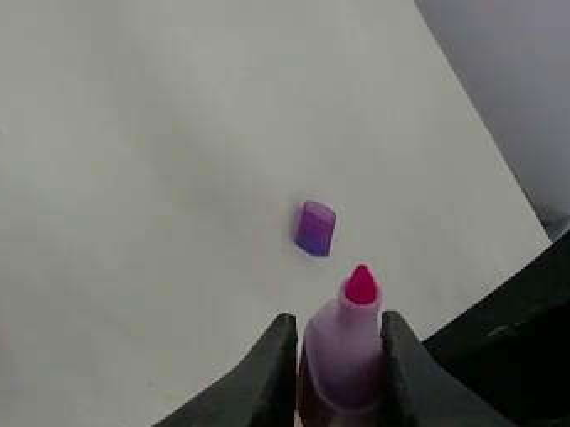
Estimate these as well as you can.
1. The spot at pixel <84, 54> or the spot at pixel <469, 47>: which one is nearer the camera? Answer in JSON.
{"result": "spot at pixel <84, 54>"}
2. Please determine how far apart the spot at pixel <547, 78> and the spot at pixel <369, 42> are. (Unit: centimeters) Answer in JSON.
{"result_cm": 22.5}
3. depth check: the spot at pixel <333, 269> vs the spot at pixel <365, 400>, which is farther
Answer in JSON.
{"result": "spot at pixel <333, 269>"}
4. Give me the range from the camera to the spot at pixel <542, 27>. (Unit: centimeters) Answer in JSON.
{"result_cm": 65.9}
